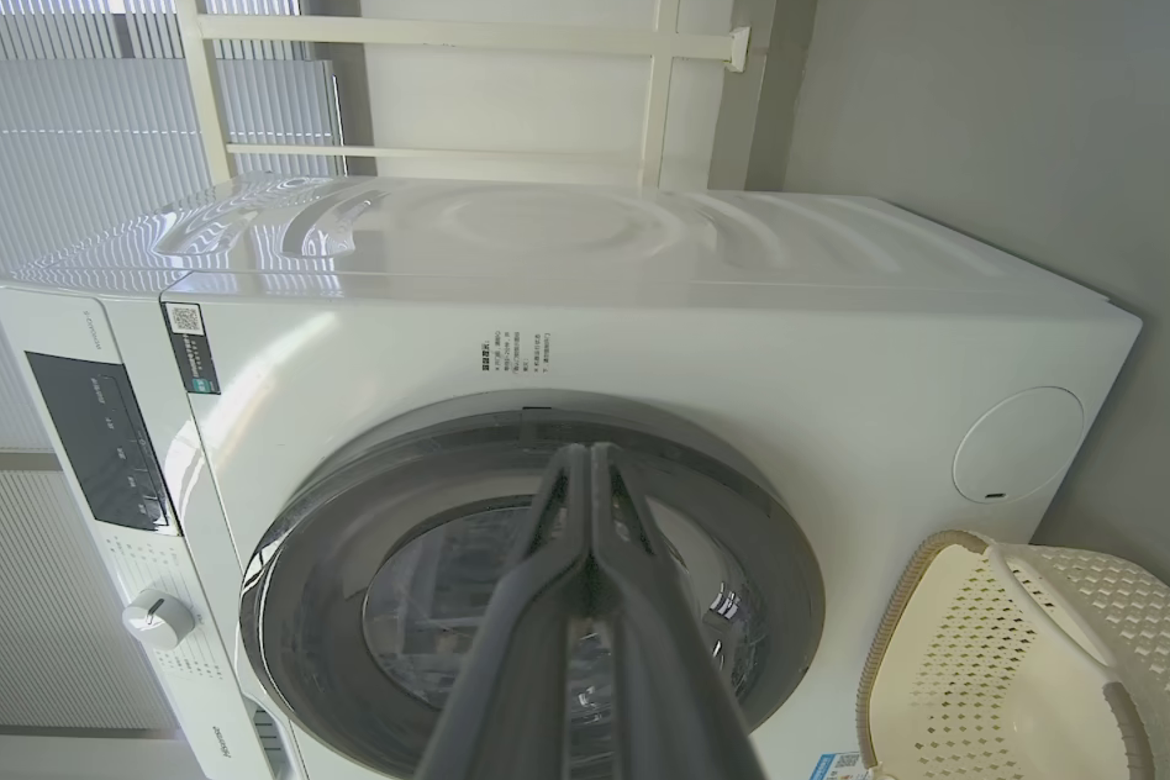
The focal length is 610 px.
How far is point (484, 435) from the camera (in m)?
0.369
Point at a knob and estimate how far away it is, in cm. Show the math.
Position in the image: (156, 622)
Opposite edges: (138, 595), (179, 641)
Size in the image = √((179 - 138)² + (641 - 595)²) = 62 px
True size ≈ 5.0 cm
Distance from the camera = focal length · true size / size in the image = 610 · 5.0 / 62 = 49.2 cm
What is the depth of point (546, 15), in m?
1.036
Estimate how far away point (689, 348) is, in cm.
38.5
